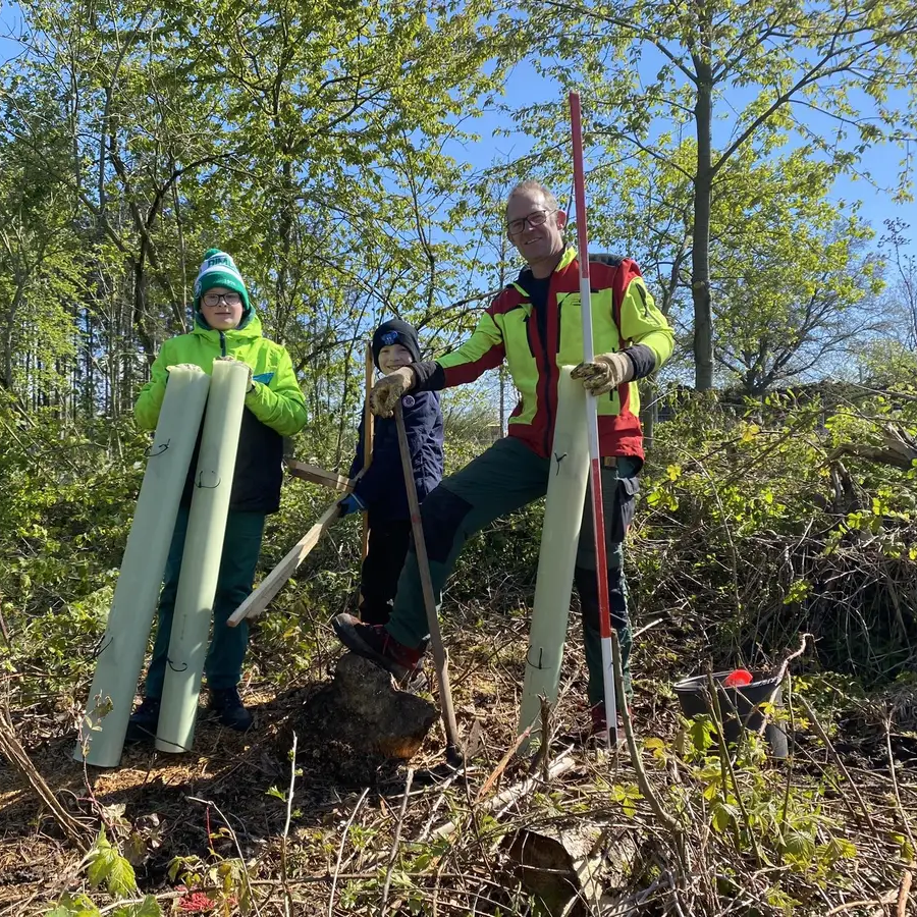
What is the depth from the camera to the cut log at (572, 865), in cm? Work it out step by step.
Edges: (507, 853), (635, 853)
Real size across the view ≈ 32.0 cm
Size in pixels = 635 − 507 = 128 px
Focal length ≈ 780 px
Depth = focal length × real size ÷ size in pixels = 780 × 32.0 ÷ 128 = 195.0 cm
